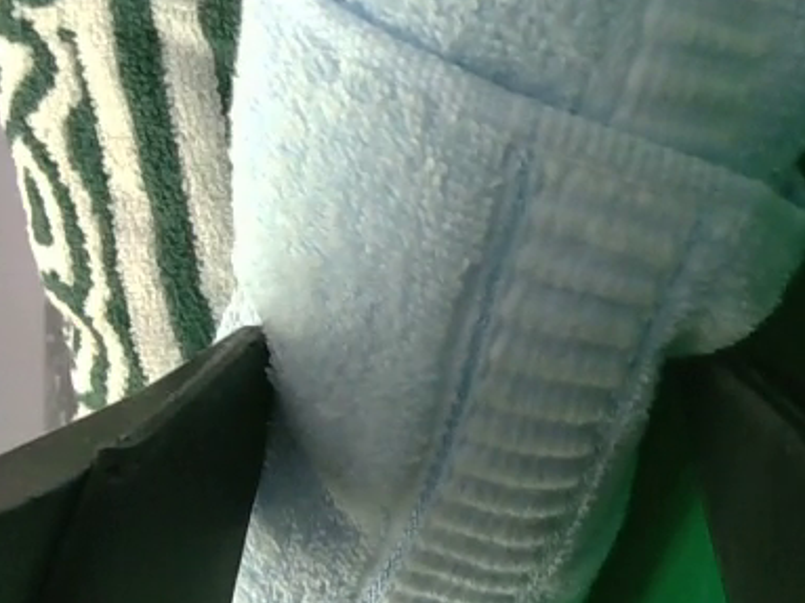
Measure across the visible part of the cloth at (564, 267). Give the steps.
Real span ≈ 8.0 cm
Edge pixels: (234, 215), (775, 301)
Apparent span = √((775 − 234)² + (301 − 215)²) = 548 px
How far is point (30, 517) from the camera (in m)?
0.07
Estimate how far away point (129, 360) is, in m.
0.17
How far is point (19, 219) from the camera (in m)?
0.85
